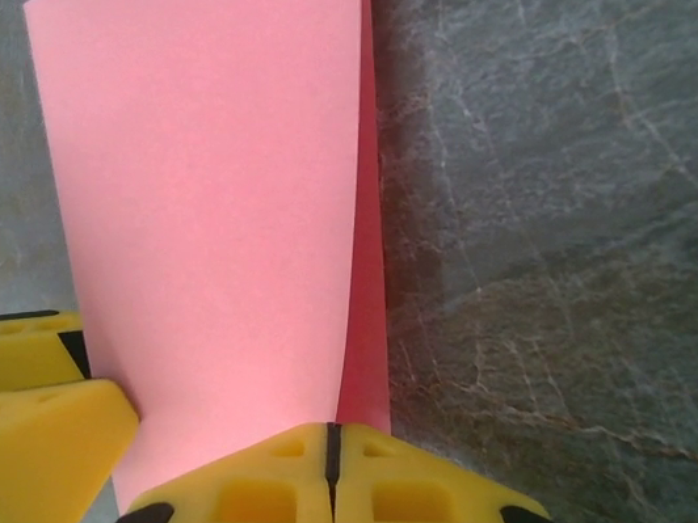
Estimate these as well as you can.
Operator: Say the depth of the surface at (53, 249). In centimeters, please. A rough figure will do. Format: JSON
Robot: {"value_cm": 21}
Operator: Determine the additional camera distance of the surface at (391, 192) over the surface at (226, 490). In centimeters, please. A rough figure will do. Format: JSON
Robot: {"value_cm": 2}
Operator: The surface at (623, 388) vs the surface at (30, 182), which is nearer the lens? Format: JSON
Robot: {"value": "surface at (623, 388)"}
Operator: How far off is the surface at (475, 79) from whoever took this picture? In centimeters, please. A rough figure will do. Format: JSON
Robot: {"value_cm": 7}
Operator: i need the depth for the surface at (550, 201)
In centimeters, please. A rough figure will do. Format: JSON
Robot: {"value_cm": 7}
